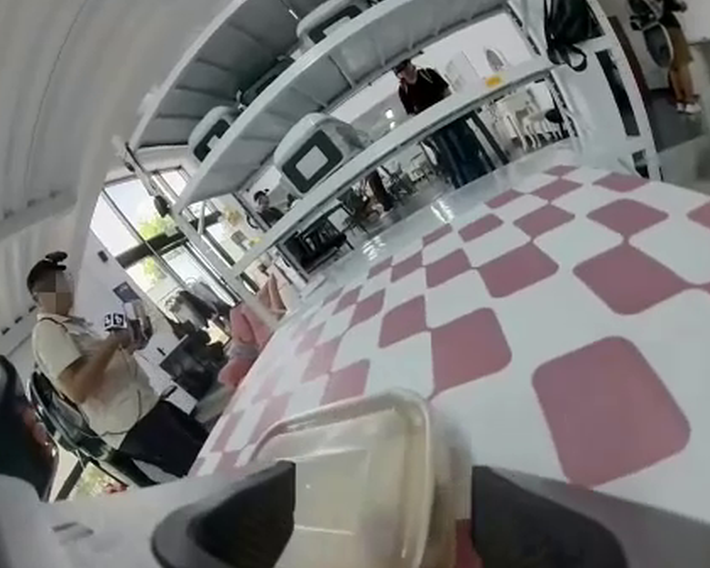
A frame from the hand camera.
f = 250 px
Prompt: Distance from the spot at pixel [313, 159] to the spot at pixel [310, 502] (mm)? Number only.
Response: 1208

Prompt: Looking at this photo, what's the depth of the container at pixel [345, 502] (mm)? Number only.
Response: 114

